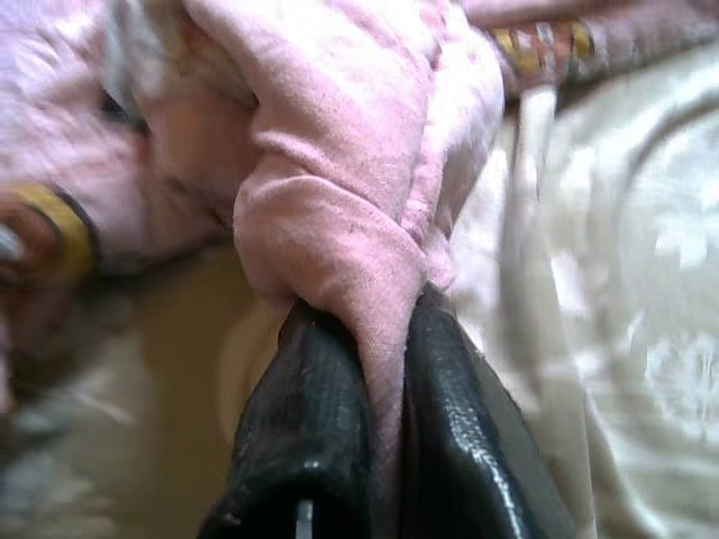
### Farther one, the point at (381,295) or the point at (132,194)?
the point at (132,194)

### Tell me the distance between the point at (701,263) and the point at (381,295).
299 mm

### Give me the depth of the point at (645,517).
216 mm

